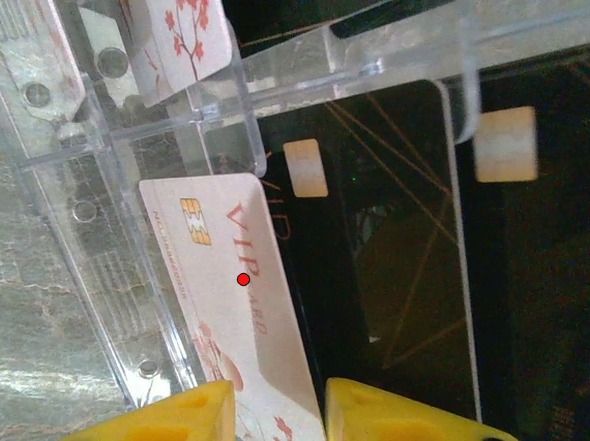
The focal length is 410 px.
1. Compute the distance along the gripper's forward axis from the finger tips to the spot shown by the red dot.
roughly 0.7 cm
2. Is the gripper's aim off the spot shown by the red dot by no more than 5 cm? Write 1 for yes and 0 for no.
1
